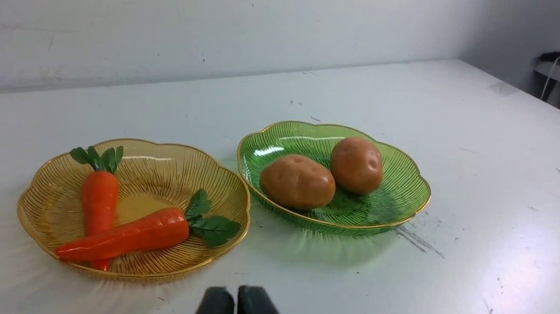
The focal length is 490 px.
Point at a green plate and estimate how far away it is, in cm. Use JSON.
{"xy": [357, 214], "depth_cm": 63.4}
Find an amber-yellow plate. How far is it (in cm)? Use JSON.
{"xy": [165, 171], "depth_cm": 61.4}
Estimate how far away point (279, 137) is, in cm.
70.7
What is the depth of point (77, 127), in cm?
72.7
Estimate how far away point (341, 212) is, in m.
0.635
